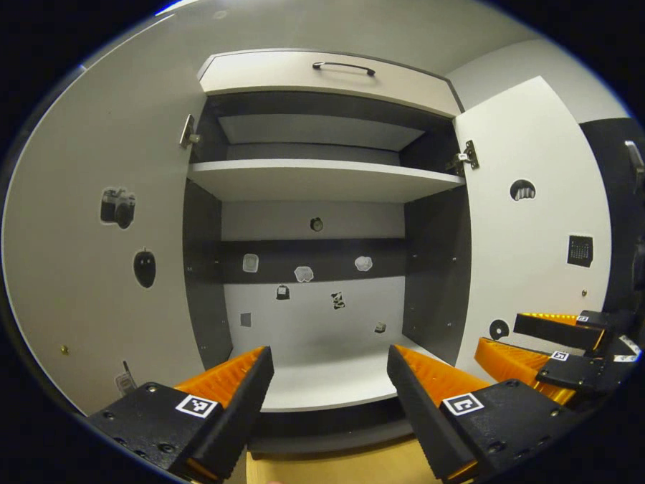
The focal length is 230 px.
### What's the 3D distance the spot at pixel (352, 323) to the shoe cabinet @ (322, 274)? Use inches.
5.9

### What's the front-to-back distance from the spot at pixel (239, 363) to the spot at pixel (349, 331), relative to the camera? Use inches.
14.9

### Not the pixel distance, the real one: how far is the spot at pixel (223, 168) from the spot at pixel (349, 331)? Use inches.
18.0

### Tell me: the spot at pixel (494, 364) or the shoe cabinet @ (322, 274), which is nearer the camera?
spot at pixel (494, 364)

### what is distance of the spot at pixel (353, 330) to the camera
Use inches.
19.5

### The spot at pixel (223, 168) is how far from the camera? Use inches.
10.7

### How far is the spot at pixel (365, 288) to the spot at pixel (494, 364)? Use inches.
16.3

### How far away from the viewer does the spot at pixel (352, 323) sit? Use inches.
19.5

